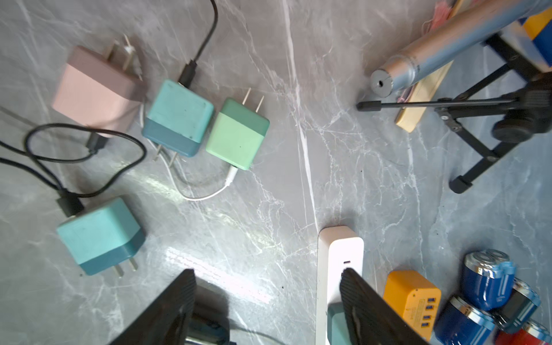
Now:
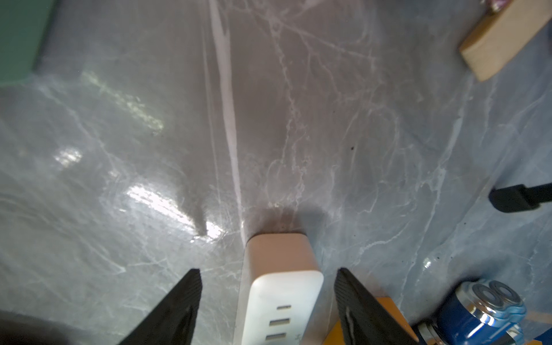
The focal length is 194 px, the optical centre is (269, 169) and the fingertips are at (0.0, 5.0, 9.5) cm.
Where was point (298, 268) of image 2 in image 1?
[350, 233]
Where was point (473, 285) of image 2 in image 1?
[473, 254]
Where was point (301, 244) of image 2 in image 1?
[347, 229]
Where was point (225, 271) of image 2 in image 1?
[309, 250]
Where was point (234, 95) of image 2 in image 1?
[308, 157]
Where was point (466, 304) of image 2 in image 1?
[473, 268]
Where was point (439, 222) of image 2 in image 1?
[425, 206]
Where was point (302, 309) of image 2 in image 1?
[357, 263]
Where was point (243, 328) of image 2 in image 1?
[326, 278]
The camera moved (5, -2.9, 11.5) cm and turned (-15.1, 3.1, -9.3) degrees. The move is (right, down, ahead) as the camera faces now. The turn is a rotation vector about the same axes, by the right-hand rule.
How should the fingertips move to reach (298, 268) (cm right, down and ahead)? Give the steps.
Match in image 1: (350, 233)
Lens distortion: small
Corrected for the turn = (350, 233) rotated by (15.1, -3.1, 9.3) degrees = (327, 190)
Disparity in y = 190 - 268 = -78 px
Pixels from centre = 190 - 169 = 21 px
Depth = (focal length * move down - pixels from centre * move ahead) / disparity = (194 * (-2.9) - 21 * 11.5) / (-78) = (-562.6 - 241.5) / (-78) = -804.1 / (-78) = 10.3 cm
Right of the camera: about 1.5 cm
Down from the camera: about 4.9 cm
Offset = (right, down, depth) - fingertips = (1.5, 4.9, 10.3) - (0.0, 5.0, 9.5) = (1.5, -0.1, 0.8) cm
Would the fingertips close on that exact spot? maybe
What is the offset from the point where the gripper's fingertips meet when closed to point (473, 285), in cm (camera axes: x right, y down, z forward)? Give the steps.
Match in image 1: (473, 254)
Lens distortion: small
Corrected for the turn = (473, 254) rotated by (15.1, -3.1, 9.3) degrees = (426, 222)
Disparity in y = 222 - 285 = -63 px
Pixels from centre = 222 - 169 = 53 px
Depth = (focal length * move down - pixels from centre * move ahead) / disparity = (194 * (-2.9) - 53 * 11.5) / (-63) = (-562.6 - 609.5) / (-63) = -1172.1 / (-63) = 18.6 cm
Right of the camera: about 19.6 cm
Down from the camera: about 10.5 cm
Offset = (right, down, depth) - fingertips = (19.6, 10.5, 18.6) - (0.0, 5.0, 9.5) = (19.6, 5.5, 9.1) cm
Would the fingertips close on that exact spot? no
